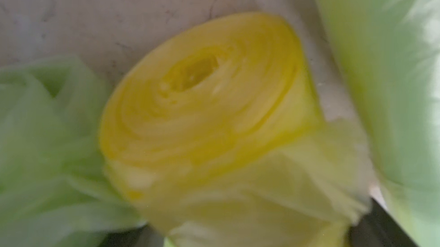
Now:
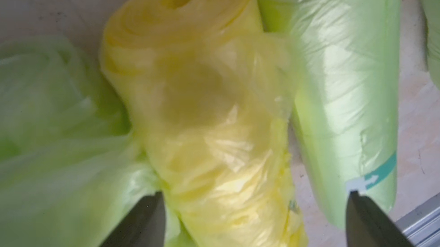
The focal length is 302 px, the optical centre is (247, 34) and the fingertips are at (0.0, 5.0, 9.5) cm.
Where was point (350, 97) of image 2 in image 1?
out of view
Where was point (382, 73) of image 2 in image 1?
out of view
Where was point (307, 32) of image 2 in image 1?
[402, 27]
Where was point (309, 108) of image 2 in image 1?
[401, 146]
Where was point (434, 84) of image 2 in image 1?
out of view
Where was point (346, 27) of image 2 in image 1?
out of view
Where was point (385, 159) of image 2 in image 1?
out of view
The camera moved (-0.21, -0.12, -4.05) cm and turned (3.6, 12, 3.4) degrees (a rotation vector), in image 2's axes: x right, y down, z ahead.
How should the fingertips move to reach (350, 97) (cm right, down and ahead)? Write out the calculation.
In image 1: out of view, so can't triangulate
Depth by eye ~ 11.2 cm
Right of the camera = (x - centre x) * depth / focal length = (350 - 247) * 11.2 / 302 = 3.8 cm
Down from the camera = (y - centre y) * depth / focal length = (97 - 34) * 11.2 / 302 = 2.3 cm
Offset = (right, down, depth) - fingertips = (3.8, 2.3, 11.2) - (0.0, 5.0, 9.5) = (3.8, -2.7, 1.7) cm
Would the fingertips close on that exact spot? no
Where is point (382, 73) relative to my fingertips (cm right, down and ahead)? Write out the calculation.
In image 1: out of view, so can't triangulate
Depth by eye ~ 11.3 cm
Right of the camera = (x - centre x) * depth / focal length = (382 - 247) * 11.3 / 302 = 5.1 cm
Down from the camera = (y - centre y) * depth / focal length = (73 - 34) * 11.3 / 302 = 1.5 cm
Offset = (right, down, depth) - fingertips = (5.1, 1.5, 11.3) - (0.0, 5.0, 9.5) = (5.1, -3.5, 1.8) cm
Would the fingertips close on that exact spot? no
